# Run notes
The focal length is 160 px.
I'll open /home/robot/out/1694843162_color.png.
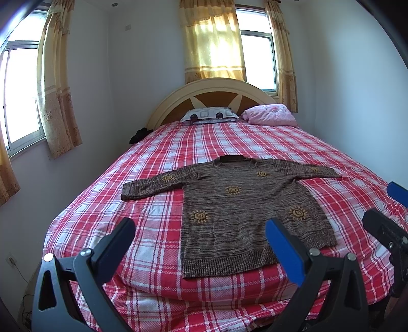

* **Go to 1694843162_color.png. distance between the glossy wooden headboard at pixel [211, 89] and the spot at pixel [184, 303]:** 2.02 m.
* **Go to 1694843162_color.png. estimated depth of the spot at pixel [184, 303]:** 0.24 m.
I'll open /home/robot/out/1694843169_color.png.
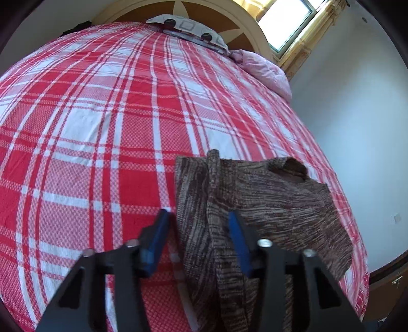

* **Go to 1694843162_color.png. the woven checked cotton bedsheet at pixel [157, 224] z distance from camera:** 0.40 m.
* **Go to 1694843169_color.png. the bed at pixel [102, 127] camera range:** 0.13 m.
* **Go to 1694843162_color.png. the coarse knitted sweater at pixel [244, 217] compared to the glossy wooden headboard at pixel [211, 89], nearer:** The coarse knitted sweater.
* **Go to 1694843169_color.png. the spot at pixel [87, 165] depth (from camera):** 0.11 m.
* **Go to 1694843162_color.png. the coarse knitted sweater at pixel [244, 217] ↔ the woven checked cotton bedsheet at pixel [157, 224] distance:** 0.23 m.
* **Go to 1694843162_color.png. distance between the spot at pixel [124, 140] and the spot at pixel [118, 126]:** 0.25 m.
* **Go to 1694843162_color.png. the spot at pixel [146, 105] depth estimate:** 1.93 m.
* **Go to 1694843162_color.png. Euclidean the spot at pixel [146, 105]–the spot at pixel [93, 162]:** 1.04 m.
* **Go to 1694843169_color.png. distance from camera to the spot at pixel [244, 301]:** 0.08 m.
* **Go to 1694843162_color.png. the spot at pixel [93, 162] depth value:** 1.46 m.
